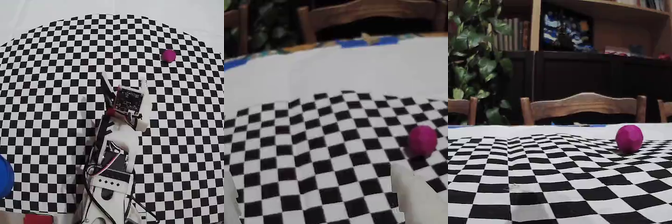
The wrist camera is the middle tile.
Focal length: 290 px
Could a parallel gripper set to 73 millimetres close around the ball @ (422, 139)? Answer in JSON.
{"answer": true}
